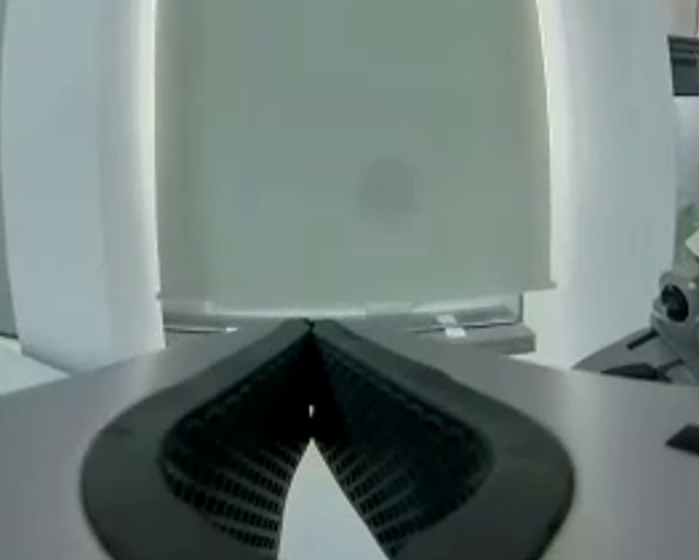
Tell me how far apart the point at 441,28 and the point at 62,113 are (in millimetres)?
660

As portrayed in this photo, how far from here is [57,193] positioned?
52.3cm

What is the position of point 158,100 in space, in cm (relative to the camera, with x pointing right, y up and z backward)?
(-35.0, 31.0, -62.8)

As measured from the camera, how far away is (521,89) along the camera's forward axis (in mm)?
660

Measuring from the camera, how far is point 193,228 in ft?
2.329

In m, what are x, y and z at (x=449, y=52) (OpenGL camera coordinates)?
(0.189, 0.390, -0.628)

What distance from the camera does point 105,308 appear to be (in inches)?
23.10

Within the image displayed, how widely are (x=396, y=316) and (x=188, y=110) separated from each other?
2.167ft

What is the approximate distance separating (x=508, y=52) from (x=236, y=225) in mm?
596

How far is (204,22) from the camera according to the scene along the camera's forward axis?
22.97 inches

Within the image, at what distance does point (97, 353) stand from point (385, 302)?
497 millimetres

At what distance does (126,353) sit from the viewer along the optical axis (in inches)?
25.53

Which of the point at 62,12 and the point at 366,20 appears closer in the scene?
the point at 62,12

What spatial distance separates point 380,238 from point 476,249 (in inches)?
7.09

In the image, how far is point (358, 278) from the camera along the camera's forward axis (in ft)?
2.459

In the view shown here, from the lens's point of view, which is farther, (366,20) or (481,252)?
(481,252)

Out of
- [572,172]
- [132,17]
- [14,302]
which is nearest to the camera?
[132,17]

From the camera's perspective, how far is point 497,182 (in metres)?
0.712

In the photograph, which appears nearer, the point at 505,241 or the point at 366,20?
the point at 366,20

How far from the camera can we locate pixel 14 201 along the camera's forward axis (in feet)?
1.711

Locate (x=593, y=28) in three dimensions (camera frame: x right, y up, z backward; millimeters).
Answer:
(420, 376, -526)

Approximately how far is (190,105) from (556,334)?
858 millimetres

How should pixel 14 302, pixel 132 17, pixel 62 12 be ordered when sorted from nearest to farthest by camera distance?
pixel 62 12 < pixel 132 17 < pixel 14 302
